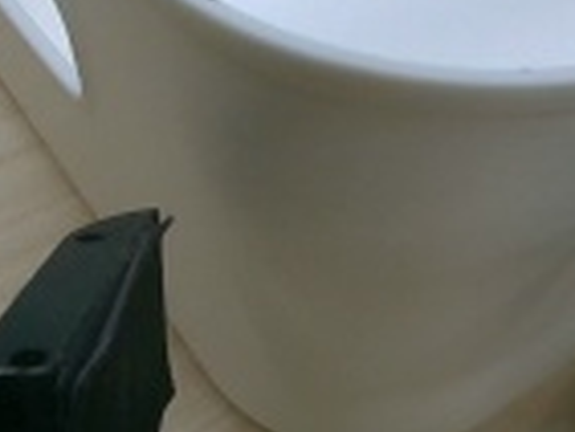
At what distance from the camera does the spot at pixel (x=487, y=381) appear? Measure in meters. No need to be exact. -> 0.12
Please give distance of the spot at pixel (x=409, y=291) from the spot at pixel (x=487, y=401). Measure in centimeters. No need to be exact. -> 7
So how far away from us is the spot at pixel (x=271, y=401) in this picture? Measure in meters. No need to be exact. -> 0.14
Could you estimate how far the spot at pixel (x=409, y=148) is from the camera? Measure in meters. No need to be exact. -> 0.07
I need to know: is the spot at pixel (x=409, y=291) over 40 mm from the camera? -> Yes
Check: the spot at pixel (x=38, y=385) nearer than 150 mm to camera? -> Yes
